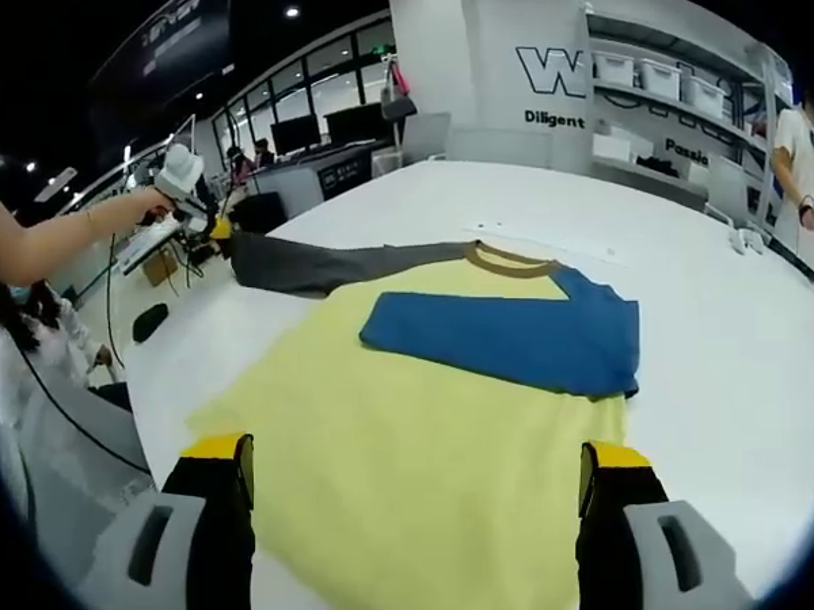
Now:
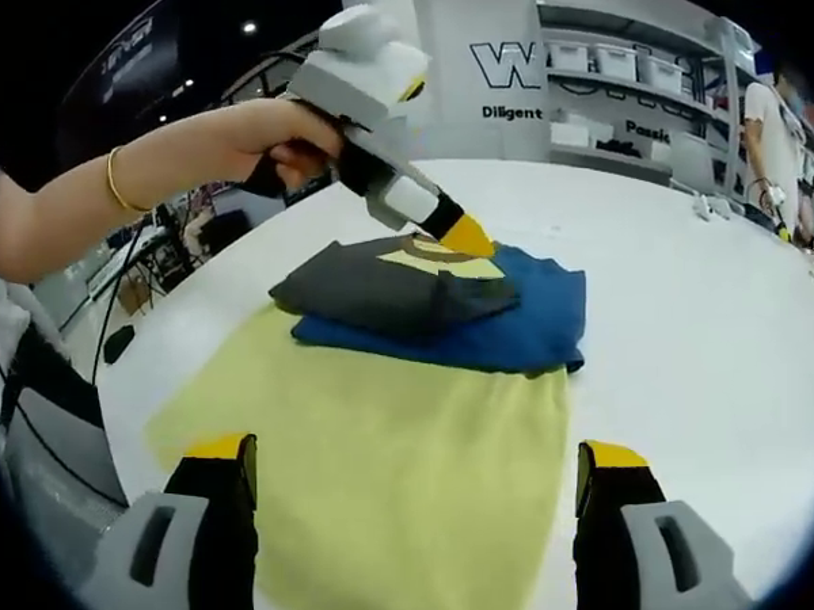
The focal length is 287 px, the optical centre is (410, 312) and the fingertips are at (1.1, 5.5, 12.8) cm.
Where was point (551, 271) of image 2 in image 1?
[608, 298]
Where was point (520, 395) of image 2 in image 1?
[583, 417]
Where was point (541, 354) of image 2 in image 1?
[603, 380]
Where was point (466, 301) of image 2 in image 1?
[531, 321]
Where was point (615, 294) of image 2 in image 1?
[662, 325]
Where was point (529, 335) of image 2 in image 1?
[591, 360]
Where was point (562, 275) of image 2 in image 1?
[618, 303]
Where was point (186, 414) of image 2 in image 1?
[235, 406]
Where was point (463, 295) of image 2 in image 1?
[529, 314]
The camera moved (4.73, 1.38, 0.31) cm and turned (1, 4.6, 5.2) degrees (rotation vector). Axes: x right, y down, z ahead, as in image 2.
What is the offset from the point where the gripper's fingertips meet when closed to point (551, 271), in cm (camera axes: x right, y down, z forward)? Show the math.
In image 1: (608, 298)
Lens distortion: too large to triangulate
Depth ≈ 29.6 cm
Right of the camera ≈ 16.1 cm
Down from the camera ≈ -4.6 cm
Offset = (right, down, depth) - fingertips = (16.1, -4.6, 29.6) - (1.1, 5.5, 12.8) = (15.0, -10.1, 16.8) cm
Between the fingers? no
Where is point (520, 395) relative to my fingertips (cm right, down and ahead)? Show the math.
In image 1: (583, 417)
Lens distortion: too large to triangulate
Depth ≈ 19.2 cm
Right of the camera ≈ 8.0 cm
Down from the camera ≈ 6.0 cm
Offset = (right, down, depth) - fingertips = (8.0, 6.0, 19.2) - (1.1, 5.5, 12.8) = (6.9, 0.5, 6.4) cm
Between the fingers? no
